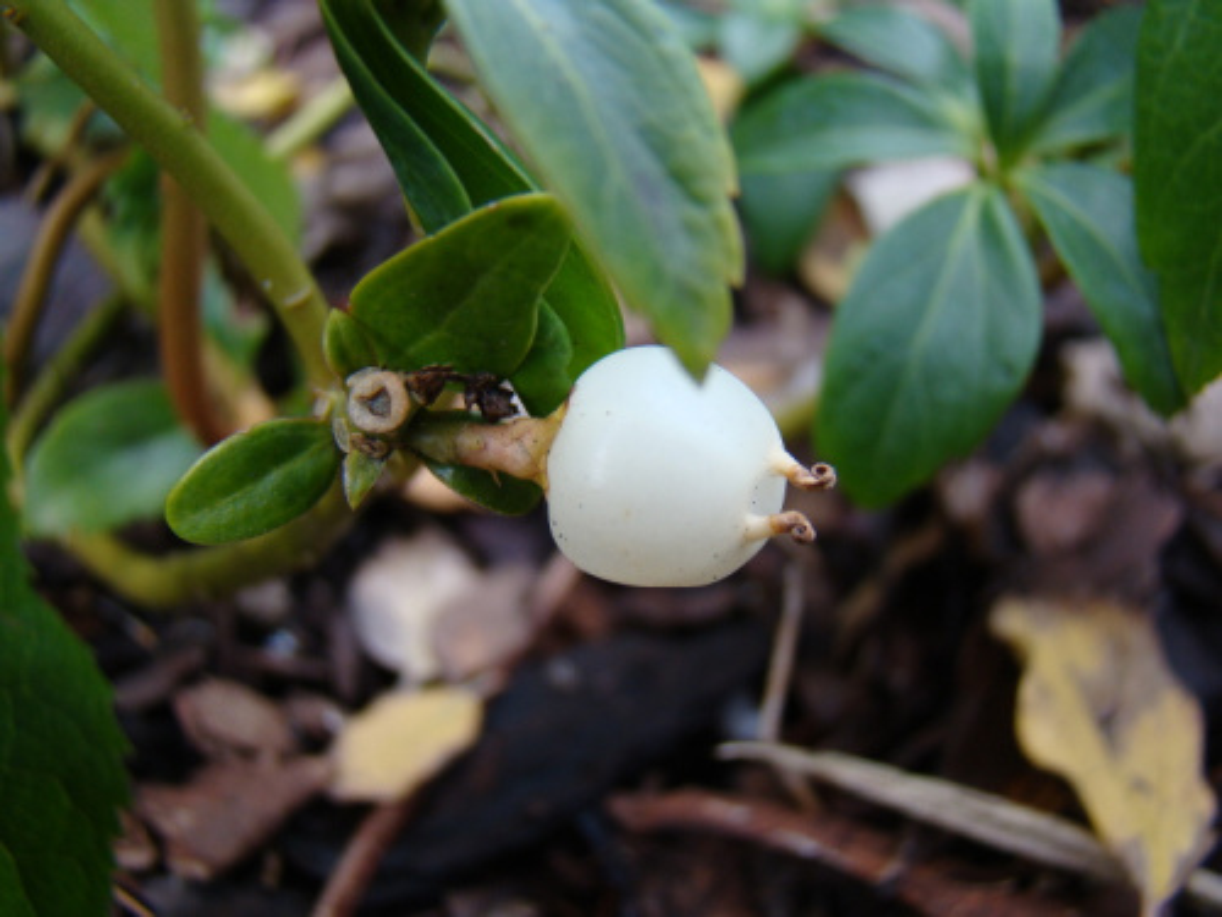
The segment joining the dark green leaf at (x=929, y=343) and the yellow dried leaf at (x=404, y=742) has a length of 7.0 cm.
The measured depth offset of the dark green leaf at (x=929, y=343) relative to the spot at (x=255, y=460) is 4.3 cm.
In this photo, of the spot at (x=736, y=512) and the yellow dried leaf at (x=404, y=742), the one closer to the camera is the spot at (x=736, y=512).
